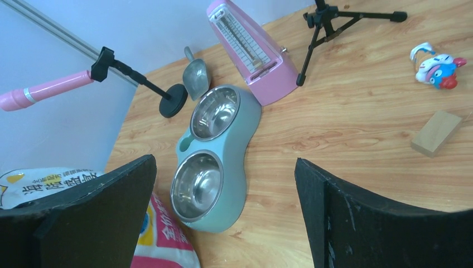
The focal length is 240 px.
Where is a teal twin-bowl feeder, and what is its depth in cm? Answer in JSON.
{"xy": [209, 181], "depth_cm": 47.9}
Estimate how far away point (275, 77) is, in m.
0.440
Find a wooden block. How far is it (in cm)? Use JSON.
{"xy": [442, 125], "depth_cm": 27.6}
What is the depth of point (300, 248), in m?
0.336
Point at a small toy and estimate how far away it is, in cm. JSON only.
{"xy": [435, 65], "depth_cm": 29.6}
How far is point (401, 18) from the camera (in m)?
0.381
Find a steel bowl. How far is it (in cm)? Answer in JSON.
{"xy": [216, 110], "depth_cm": 53.0}
